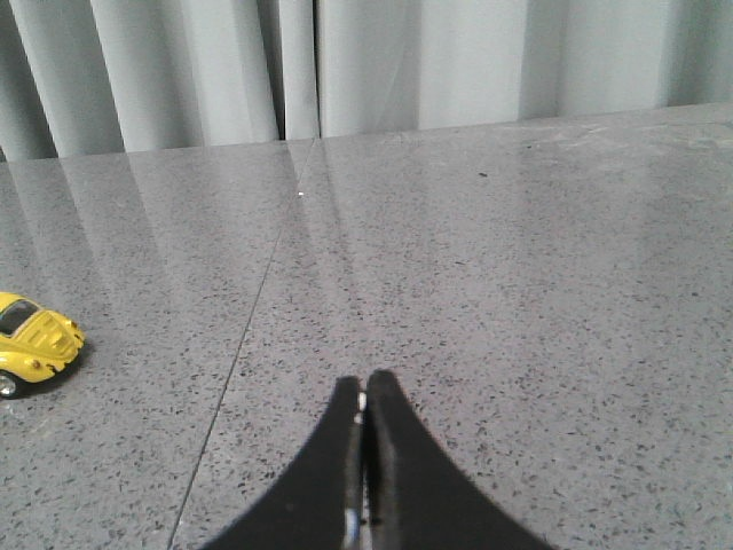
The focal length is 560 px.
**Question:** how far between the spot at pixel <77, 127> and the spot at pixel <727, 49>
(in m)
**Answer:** 0.774 m

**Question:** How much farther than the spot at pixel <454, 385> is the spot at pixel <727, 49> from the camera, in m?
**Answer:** 0.402 m

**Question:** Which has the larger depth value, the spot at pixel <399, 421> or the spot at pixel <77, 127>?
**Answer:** The spot at pixel <77, 127>

